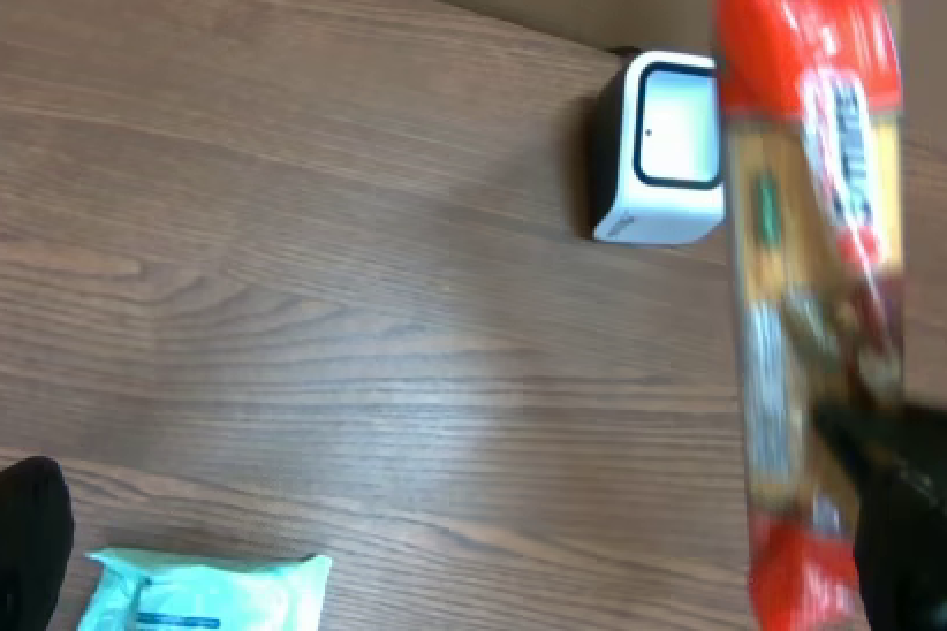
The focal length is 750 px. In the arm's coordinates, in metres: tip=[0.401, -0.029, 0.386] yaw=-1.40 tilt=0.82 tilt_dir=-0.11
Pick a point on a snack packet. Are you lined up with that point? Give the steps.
Snack packet: pixel (814, 282)
Going straight down, the gripper lands at: (269, 487)
Offset right in the image ≈ 0.183 m
Offset up in the image ≈ 0.077 m
Image right, in the arm's axes = (cos(yaw), sin(yaw)) = (cos(-1.40), sin(-1.40)) = (0.170, -0.985)
Image up, in the arm's axes = (-sin(yaw), cos(yaw)) = (0.985, 0.170)
Move = offset right × image right + offset up × image up = 0.183 × (0.170, -0.985) + 0.077 × (0.985, 0.170) = (0.107, -0.167) m
New position = tip + move = (0.401, -0.029) + (0.107, -0.167) = (0.508, -0.196) m
Length of the move = √(0.107² + (-0.167)²) = 0.198 m
Lined up (within 0.02 m)? 0.198 ≥ 0.02, so no
